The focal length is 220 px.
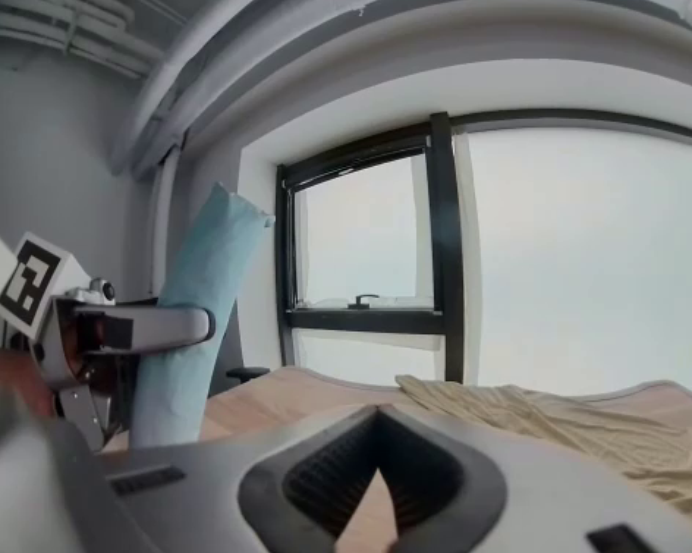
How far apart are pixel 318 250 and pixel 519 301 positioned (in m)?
1.02

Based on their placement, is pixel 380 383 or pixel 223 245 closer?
pixel 223 245

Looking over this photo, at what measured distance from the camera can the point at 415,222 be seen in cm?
96.7

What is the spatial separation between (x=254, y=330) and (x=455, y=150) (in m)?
1.28

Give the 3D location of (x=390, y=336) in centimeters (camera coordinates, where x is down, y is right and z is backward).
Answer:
(28.0, 20.6, -98.8)

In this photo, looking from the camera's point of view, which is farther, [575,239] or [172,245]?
[172,245]

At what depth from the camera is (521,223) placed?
73.2 cm

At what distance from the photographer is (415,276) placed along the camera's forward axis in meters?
0.96

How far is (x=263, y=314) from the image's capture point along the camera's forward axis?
1.15 metres

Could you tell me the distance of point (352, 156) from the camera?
1059 millimetres

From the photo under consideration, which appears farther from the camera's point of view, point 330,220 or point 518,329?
point 330,220

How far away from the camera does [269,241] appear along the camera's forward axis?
122.3cm

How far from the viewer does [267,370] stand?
84.0cm

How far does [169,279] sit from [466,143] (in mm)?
1143

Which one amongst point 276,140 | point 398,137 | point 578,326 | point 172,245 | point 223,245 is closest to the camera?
point 223,245

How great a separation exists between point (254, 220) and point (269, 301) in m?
1.06

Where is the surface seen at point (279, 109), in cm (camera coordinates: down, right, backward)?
(-81.2, -34.0, -94.4)

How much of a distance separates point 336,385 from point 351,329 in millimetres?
404

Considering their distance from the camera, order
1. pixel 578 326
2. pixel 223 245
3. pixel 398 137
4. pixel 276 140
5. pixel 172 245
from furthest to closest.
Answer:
pixel 172 245, pixel 276 140, pixel 398 137, pixel 578 326, pixel 223 245

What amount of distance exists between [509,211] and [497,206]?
0.06m

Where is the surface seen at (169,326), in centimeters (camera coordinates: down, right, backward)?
(3.1, -12.1, -13.0)

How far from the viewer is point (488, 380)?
0.77m

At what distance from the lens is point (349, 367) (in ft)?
3.61
